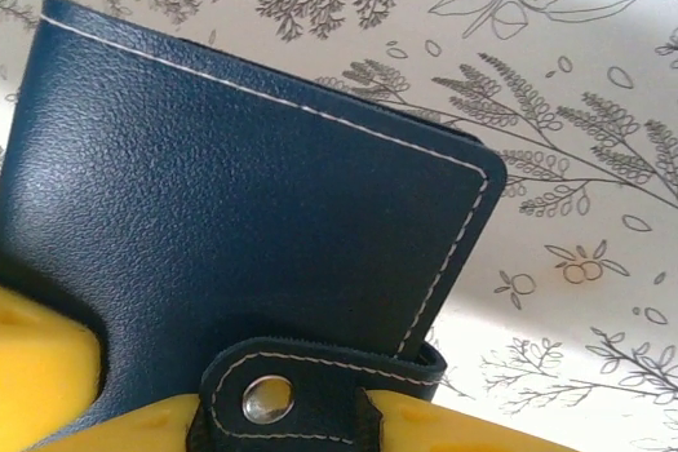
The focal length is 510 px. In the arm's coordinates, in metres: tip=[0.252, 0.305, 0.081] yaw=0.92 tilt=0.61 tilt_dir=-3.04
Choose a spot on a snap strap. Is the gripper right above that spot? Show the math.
Snap strap: pixel (267, 399)
Going straight down, the gripper lands at: (285, 415)
Gap right in the image ≈ 0.001 m
Gap up in the image ≈ 0.006 m
Image right, in the arm's axes = (cos(yaw), sin(yaw)) = (cos(0.92), sin(0.92)) = (0.606, 0.796)
Image up, in the arm's axes = (-sin(yaw), cos(yaw)) = (-0.796, 0.606)
Move = gap right × image right + gap up × image up = 0.001 × (0.606, 0.796) + 0.006 × (-0.796, 0.606) = (-0.004, 0.004) m
Goal = tip + move = (0.252, 0.305) + (-0.004, 0.004) = (0.248, 0.309) m
Distance to move = √((-0.004)² + 0.004²) = 0.006 m
Lined up (within 0.02 m)? 0.006 < 0.02, so yes
